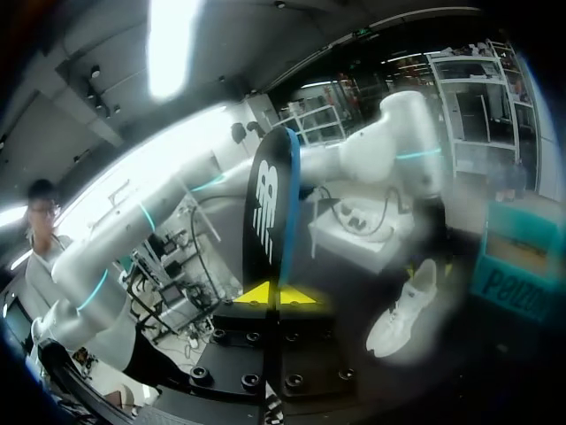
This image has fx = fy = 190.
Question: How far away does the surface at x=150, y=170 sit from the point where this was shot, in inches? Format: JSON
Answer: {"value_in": 136}

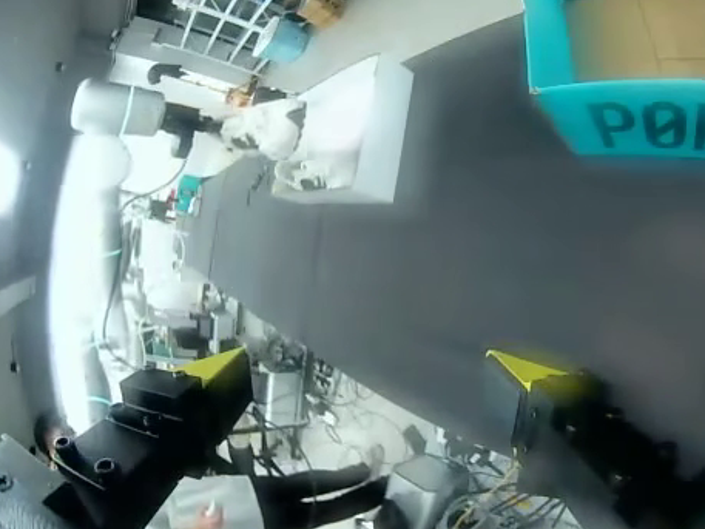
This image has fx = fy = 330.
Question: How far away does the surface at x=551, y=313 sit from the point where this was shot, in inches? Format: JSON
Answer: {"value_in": 14}

